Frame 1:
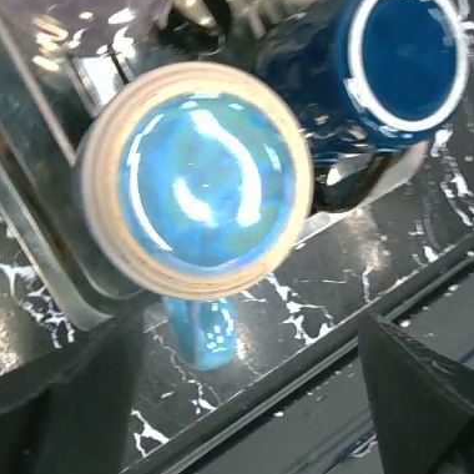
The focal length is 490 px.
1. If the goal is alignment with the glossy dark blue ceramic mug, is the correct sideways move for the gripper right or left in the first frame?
Right
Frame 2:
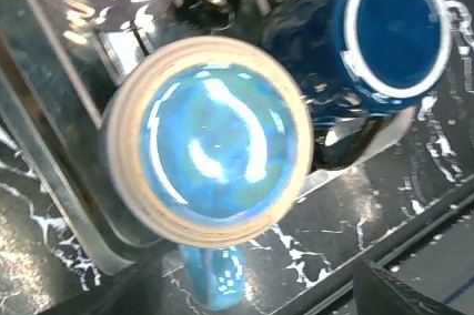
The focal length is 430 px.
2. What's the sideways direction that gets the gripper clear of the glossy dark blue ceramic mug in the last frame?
Left
